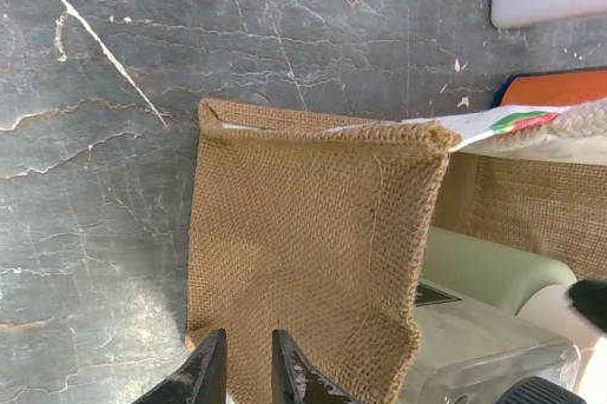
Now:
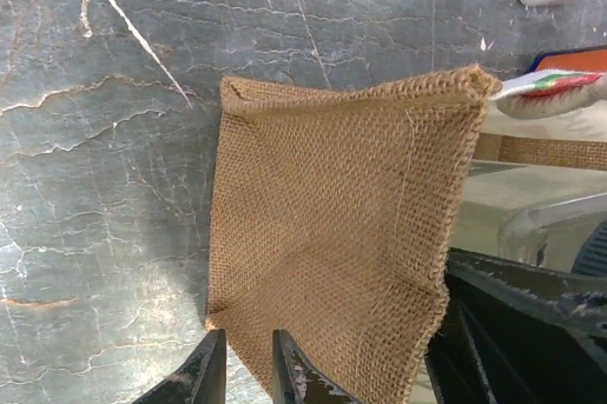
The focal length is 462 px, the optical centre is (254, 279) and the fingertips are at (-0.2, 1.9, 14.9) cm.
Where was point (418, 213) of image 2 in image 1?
[388, 252]
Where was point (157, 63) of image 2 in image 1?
[132, 85]
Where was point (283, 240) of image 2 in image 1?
[256, 261]
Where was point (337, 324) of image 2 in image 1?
[314, 351]
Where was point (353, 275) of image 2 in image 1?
[327, 302]
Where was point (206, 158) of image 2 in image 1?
[183, 178]
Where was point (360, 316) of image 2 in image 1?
[337, 345]
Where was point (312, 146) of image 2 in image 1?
[287, 174]
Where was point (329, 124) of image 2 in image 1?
[303, 155]
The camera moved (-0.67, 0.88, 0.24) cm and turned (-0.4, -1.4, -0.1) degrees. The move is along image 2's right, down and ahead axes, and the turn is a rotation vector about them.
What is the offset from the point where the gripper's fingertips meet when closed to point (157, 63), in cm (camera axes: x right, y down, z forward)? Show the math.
Match in image 1: (132, 85)
Lens distortion: small, but the shift is too small to rely on once the turn is undone
Estimated depth ≈ 21.7 cm
Right of the camera ≈ -4.6 cm
Down from the camera ≈ -10.3 cm
From the fingertips = (right, down, depth) - fingertips = (-4.6, -10.3, 21.7) - (-0.2, 1.9, 14.9) = (-4.4, -12.2, 6.8) cm
If I closed now, would that point be between the fingertips? no
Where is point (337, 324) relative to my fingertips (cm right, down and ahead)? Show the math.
Match in image 1: (314, 351)
Lens distortion: small
Without the rotation = (314, 351) rotated by (0.4, 1.4, 0.1) degrees = (325, 348)
Parallax in y = 348 - 324 = 24 px
Pixels from centre = 348 - 279 = 69 px
Depth = (focal length × move down - pixels from centre × move ahead) / parallax = (462 × 0.88 - 69 × 0.24) / 24 = (406.56 - 16.56) / 24 = 390 / 24 = 16.2 cm
Right of the camera = (x - centre x) × depth / focal length = (337 - 254) × 16.2 / 462 = 2.9 cm
Down from the camera = (y - centre y) × depth / focal length = (324 - 279) × 16.2 / 462 = 1.6 cm
From the fingertips = (right, down, depth) - fingertips = (2.9, 1.6, 16.2) - (-0.2, 1.9, 14.9) = (3.1, -0.3, 1.3) cm
If I closed now, would that point be between the fingertips? maybe
